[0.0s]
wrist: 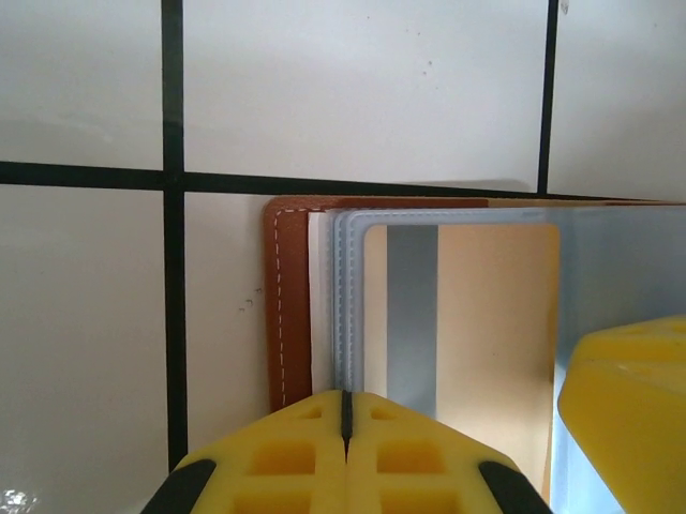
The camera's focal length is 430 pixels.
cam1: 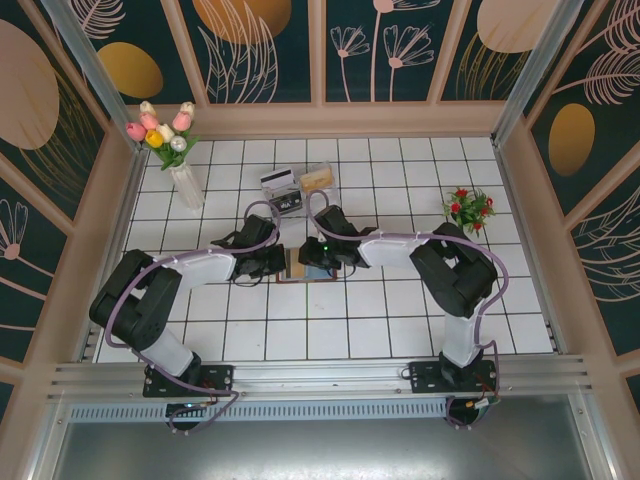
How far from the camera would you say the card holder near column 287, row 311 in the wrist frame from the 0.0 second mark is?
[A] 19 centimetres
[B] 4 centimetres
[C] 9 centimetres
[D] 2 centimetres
C
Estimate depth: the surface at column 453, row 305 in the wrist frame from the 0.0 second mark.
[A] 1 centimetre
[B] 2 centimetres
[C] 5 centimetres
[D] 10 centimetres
D
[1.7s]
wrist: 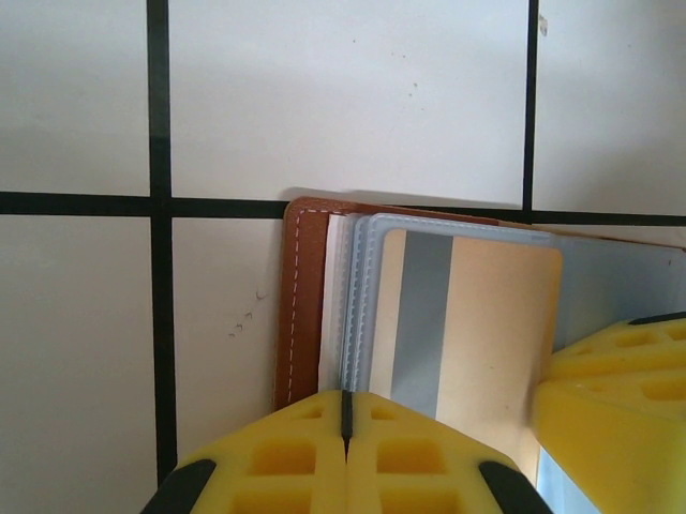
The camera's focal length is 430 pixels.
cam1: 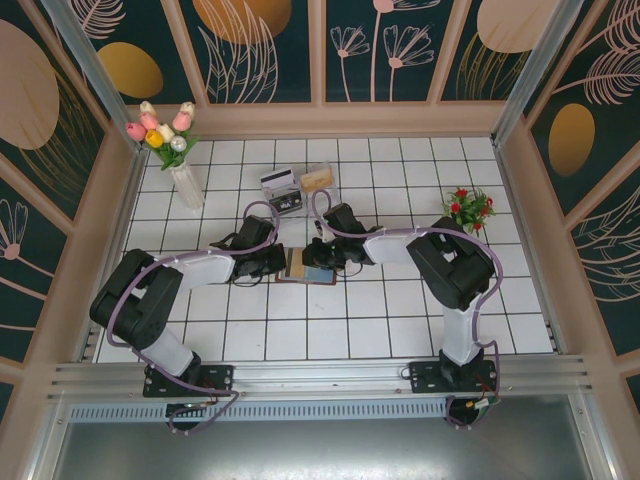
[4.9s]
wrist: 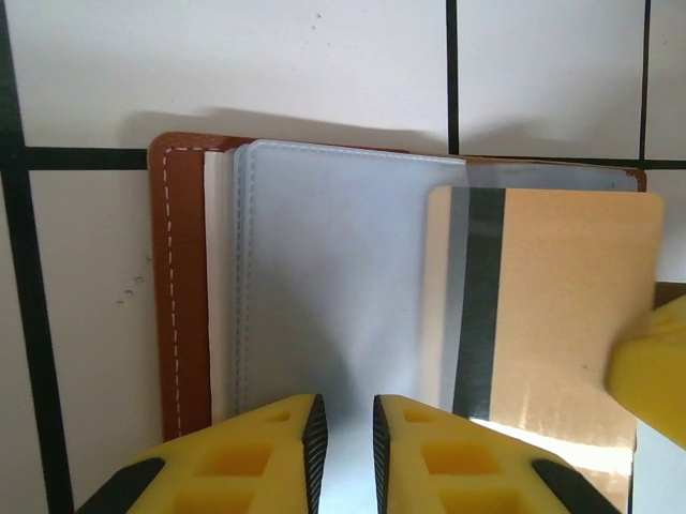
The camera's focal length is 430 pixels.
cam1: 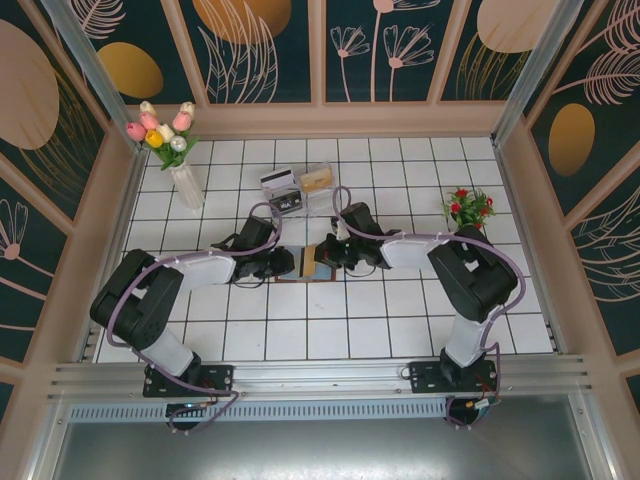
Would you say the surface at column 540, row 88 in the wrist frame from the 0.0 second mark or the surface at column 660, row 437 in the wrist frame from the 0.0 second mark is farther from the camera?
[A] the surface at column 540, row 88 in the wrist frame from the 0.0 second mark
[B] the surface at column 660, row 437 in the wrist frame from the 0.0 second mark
A
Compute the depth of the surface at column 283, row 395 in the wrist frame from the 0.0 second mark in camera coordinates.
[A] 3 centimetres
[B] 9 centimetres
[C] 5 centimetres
B
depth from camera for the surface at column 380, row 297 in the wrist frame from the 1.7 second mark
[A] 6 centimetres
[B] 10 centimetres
B
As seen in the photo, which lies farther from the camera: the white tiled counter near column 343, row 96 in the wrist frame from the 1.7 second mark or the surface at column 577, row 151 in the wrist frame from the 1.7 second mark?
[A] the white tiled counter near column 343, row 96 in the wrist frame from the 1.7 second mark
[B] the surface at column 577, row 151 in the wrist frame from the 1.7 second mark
B
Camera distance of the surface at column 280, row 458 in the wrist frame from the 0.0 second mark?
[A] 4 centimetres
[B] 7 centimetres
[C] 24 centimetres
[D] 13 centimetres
B
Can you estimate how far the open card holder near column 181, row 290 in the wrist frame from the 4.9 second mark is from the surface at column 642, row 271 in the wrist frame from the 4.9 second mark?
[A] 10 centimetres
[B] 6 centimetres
A
